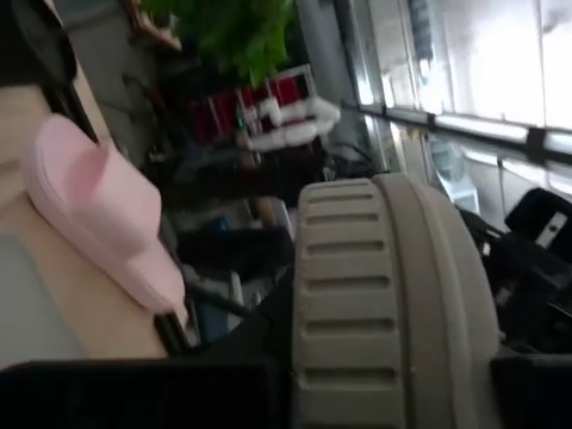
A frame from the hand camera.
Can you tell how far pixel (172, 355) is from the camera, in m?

about 0.836 metres

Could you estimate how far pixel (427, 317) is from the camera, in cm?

about 6.0 centimetres

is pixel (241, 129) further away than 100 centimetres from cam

yep

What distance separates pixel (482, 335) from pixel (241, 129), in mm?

about 2668 millimetres

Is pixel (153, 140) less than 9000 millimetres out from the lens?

yep

